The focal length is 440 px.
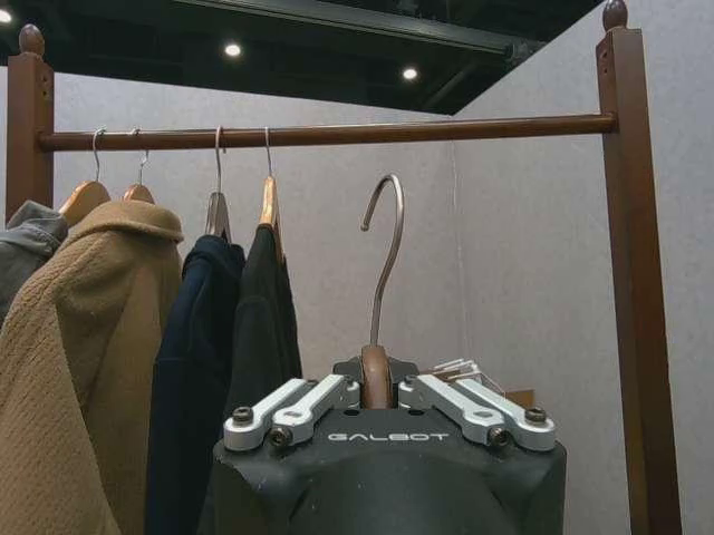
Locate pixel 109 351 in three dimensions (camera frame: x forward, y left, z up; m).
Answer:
(0.430, 0.240, -0.080)

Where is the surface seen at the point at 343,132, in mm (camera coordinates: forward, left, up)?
(529, 12, 168)

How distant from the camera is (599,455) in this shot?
1.292 m

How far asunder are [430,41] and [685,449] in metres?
3.863

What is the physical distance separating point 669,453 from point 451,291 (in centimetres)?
186.6

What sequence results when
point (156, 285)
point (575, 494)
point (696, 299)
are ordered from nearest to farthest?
point (156, 285)
point (696, 299)
point (575, 494)

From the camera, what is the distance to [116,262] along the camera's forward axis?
432mm

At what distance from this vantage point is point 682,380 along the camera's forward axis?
113.0 cm

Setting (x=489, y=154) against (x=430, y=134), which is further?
(x=489, y=154)

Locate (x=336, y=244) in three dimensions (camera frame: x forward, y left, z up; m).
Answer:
(2.209, 0.082, 0.132)

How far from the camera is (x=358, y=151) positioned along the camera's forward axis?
2229 mm

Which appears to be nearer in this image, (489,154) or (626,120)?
(626,120)

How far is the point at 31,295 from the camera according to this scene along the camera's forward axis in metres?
0.355

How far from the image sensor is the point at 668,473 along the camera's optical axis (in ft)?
1.667

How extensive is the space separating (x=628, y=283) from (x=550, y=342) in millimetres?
1082

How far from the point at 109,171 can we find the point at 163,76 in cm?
382.4

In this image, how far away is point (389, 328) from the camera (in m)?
2.257

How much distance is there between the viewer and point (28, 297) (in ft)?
1.159

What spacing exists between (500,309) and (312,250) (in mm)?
924

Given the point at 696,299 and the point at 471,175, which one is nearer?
the point at 696,299

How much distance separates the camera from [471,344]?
2.244 meters

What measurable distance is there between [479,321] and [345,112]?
4.067 ft

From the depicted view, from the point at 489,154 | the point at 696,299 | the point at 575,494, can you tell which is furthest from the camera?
the point at 489,154
